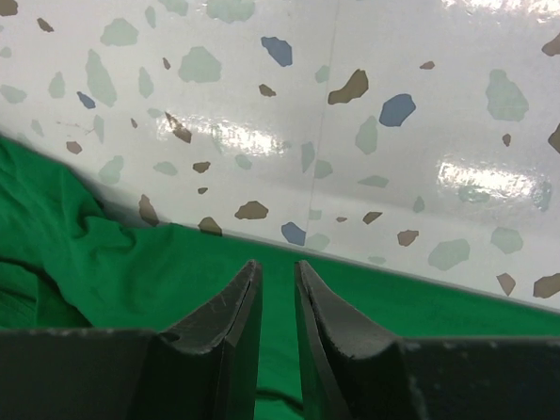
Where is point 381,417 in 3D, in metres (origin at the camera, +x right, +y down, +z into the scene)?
(0.009, 0.019, 0.033)

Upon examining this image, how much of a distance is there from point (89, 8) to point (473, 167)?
18.9 centimetres

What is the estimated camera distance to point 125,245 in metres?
0.210

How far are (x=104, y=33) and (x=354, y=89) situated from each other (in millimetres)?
122

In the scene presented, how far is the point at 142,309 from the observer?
225 millimetres

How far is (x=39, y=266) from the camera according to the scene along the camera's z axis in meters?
0.252

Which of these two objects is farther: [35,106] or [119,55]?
[35,106]

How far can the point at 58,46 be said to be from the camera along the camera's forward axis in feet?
0.614

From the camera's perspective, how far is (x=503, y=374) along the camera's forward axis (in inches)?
1.23

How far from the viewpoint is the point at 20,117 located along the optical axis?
0.214 meters

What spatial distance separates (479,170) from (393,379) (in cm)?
15.4

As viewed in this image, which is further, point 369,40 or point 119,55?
point 119,55

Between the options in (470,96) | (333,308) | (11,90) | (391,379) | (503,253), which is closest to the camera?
(391,379)

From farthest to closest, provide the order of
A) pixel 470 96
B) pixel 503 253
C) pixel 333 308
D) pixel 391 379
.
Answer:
pixel 503 253 > pixel 470 96 > pixel 333 308 > pixel 391 379

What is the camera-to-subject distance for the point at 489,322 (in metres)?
0.188

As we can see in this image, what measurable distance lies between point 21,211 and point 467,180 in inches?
9.84

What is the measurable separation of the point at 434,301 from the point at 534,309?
0.048 meters

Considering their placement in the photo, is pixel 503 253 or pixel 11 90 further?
pixel 11 90

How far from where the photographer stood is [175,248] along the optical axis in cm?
21.3

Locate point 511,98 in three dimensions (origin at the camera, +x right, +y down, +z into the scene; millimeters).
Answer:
(91, -44, 145)

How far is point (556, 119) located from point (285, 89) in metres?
0.110

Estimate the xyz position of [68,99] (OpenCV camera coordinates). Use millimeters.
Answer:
(-114, -60, 200)

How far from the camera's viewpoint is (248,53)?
0.164 m
